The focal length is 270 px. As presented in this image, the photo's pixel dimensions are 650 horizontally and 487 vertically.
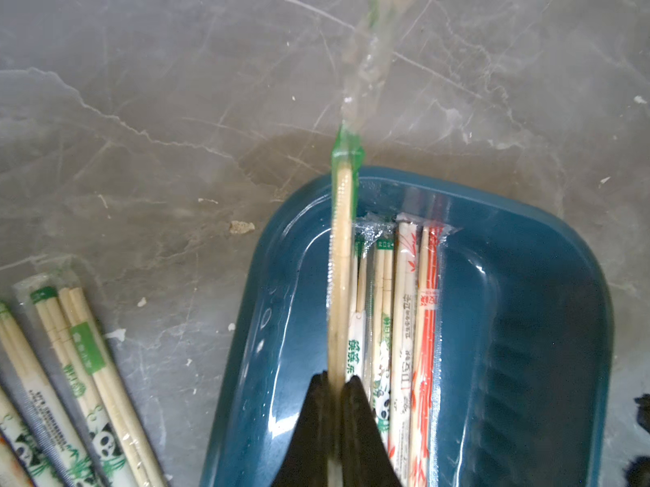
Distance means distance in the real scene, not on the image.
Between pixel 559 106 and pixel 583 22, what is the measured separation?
66 millimetres

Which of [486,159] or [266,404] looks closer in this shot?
[266,404]

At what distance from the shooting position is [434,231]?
165mm

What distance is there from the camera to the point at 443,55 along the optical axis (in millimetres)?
185

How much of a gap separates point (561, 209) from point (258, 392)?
23.1cm

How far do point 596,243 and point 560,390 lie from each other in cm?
12.0

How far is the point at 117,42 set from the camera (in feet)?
0.544

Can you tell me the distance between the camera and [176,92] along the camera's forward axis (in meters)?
0.168

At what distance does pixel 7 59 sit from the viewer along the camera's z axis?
6.30 inches

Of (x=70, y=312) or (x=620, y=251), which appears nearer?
(x=70, y=312)

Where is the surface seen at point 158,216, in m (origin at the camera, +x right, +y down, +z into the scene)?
(-0.100, -0.015, 0.166)

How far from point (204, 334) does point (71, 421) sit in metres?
0.084

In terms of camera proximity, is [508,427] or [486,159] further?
[486,159]

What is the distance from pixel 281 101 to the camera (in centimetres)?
17.4

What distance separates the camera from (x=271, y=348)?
0.159 metres

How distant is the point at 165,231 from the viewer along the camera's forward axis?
166 mm

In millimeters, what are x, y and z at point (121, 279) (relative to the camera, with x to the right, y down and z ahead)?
(-120, 20, 163)

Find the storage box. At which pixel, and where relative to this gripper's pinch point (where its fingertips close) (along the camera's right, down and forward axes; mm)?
[529, 337], offset (115, 2, 58)
